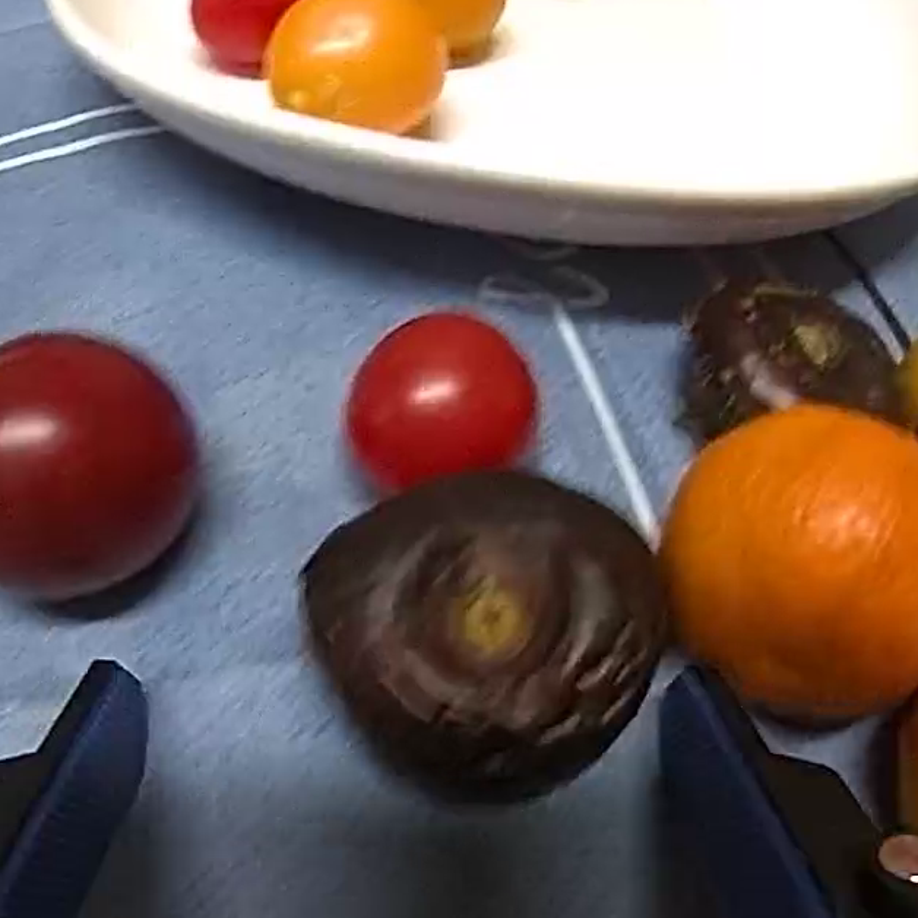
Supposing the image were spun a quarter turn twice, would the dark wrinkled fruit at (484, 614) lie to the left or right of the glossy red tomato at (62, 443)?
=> left
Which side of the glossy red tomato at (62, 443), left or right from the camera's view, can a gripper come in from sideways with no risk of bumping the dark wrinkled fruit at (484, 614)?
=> left
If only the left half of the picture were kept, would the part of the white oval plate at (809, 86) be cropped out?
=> yes
